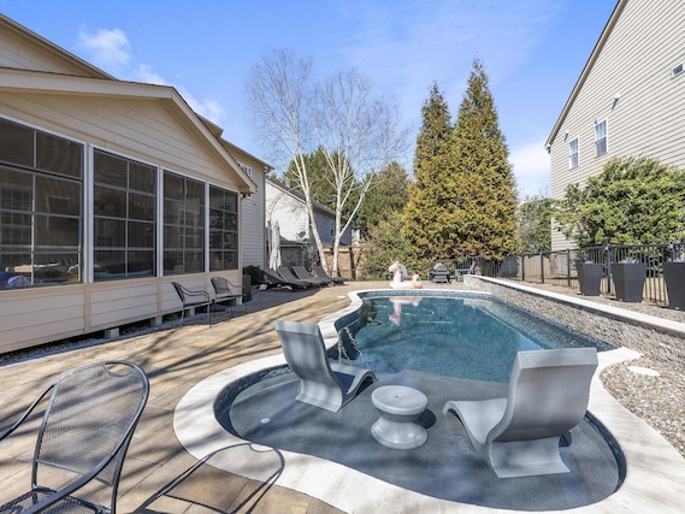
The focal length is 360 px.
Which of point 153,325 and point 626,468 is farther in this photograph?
point 153,325

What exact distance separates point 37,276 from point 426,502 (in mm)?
6066

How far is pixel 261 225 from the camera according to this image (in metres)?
16.8

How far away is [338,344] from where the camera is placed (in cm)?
618

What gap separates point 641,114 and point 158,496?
1694cm

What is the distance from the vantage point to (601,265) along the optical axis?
8.58m

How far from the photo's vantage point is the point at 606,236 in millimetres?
11629

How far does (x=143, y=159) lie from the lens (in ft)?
23.0

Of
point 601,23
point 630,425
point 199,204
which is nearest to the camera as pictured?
point 630,425

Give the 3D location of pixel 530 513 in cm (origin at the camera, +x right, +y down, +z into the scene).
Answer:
(108, 147, 209)

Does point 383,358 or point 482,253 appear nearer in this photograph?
point 383,358

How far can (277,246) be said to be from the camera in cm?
1546

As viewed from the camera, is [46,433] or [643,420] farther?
[643,420]

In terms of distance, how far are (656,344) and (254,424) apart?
5.59 metres

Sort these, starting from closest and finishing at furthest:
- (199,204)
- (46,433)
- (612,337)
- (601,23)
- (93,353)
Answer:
(46,433) → (93,353) → (612,337) → (199,204) → (601,23)

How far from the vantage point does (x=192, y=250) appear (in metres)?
8.55

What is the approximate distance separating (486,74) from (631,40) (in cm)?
615

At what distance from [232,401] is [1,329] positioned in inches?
135

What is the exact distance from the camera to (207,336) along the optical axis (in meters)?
6.24

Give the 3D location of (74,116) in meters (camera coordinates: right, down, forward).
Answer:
(-4.24, -2.23, 5.58)

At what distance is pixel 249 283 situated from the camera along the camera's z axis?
431 inches

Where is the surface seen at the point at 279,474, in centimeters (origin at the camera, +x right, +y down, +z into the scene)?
(-41, 144, 236)

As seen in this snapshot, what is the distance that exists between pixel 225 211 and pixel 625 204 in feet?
39.0
